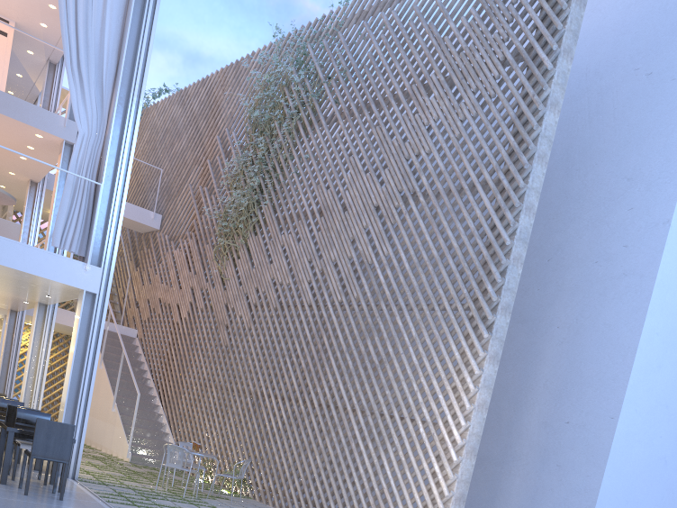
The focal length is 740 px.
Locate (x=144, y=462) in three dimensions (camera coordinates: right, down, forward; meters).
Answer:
(-1.92, 1.93, 7.17)

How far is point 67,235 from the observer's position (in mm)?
5275

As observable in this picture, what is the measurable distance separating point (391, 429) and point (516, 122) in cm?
201

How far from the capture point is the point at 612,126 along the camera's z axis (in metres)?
5.87

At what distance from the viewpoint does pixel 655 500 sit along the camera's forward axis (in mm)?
4947

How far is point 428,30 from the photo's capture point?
242 inches

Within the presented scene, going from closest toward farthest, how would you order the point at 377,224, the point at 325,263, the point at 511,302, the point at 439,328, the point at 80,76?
1. the point at 511,302
2. the point at 80,76
3. the point at 377,224
4. the point at 325,263
5. the point at 439,328

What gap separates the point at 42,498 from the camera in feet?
12.6

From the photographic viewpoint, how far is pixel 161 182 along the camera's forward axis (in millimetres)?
9826

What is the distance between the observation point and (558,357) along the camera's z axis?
17.9ft

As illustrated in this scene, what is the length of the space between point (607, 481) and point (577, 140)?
103 inches

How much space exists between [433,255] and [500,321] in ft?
2.64

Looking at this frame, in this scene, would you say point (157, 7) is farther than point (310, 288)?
No

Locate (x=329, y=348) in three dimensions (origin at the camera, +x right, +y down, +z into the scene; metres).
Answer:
(-0.07, 0.69, 5.96)

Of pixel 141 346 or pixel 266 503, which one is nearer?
pixel 266 503

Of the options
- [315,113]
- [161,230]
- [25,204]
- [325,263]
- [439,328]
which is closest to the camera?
[325,263]

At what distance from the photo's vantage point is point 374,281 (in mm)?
5757

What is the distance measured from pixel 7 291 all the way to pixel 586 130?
15.3 feet

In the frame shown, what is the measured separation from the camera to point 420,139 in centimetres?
583

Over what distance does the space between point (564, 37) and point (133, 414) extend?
17.0ft

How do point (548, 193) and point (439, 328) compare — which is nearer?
point (548, 193)

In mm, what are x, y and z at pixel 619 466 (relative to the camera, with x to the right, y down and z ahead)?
(1887, 1322, 4774)

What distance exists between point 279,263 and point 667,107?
10.5 feet
